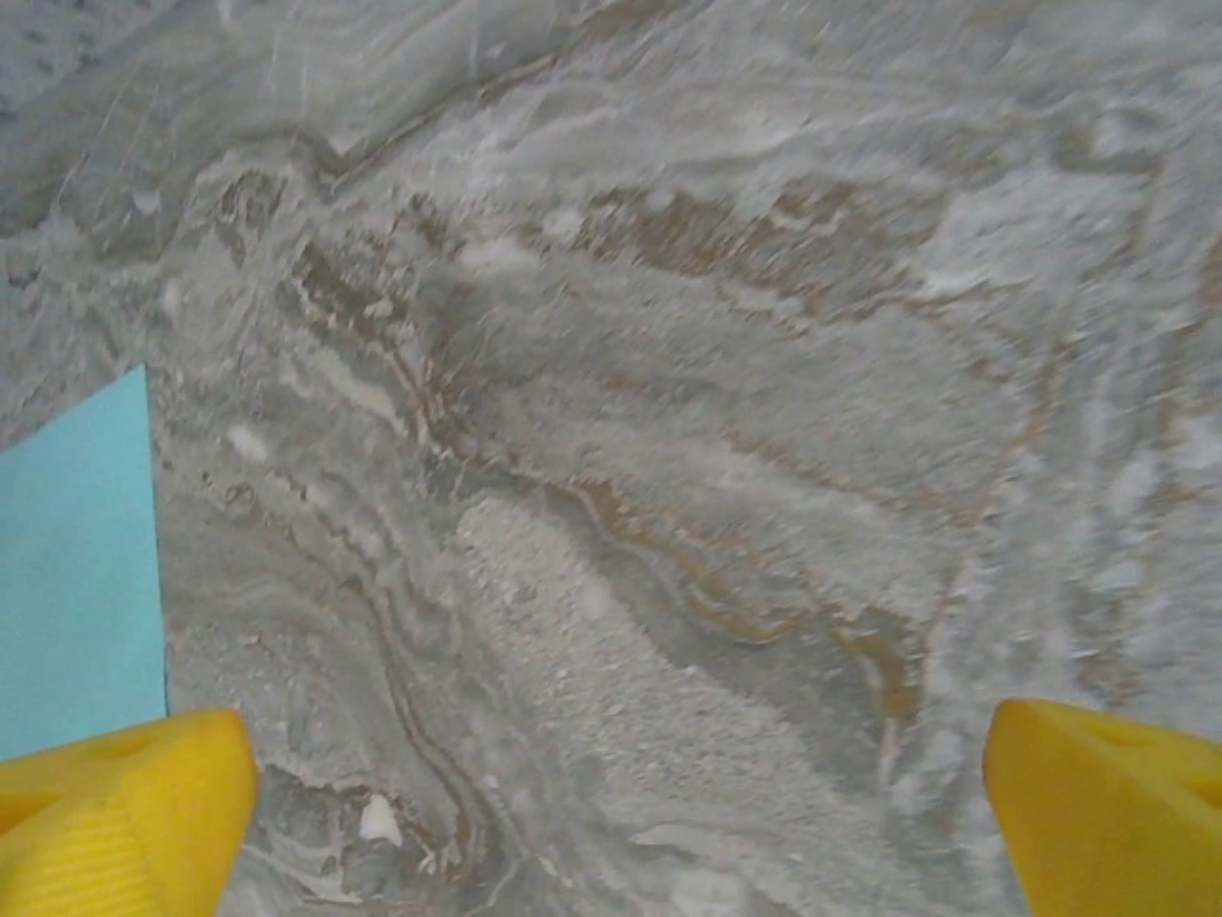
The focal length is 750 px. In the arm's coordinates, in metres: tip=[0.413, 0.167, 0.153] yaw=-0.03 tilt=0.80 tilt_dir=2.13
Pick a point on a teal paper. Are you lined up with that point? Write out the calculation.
Teal paper: at (83, 635)
Going straight down, the gripper lands at: (859, 665)
Error right in the picture ≈ -0.405 m
Error up in the picture ≈ 0.007 m
Picture right, in the arm's axes = (cos(yaw), sin(yaw)) = (cos(-0.03), sin(-0.03)) = (1.000, -0.030)
Picture up, in the arm's axes = (-sin(yaw), cos(yaw)) = (0.030, 1.000)
Move = error right × picture right + error up × picture up = -0.405 × (1.000, -0.030) + 0.007 × (0.030, 1.000) = (-0.405, 0.019) m
Goal = tip + move = (0.413, 0.167) + (-0.405, 0.019) = (0.008, 0.186) m
Length of the move = √((-0.405)² + 0.019²) = 0.405 m
Lined up (within 0.02 m)? 0.405 ≥ 0.02, so no
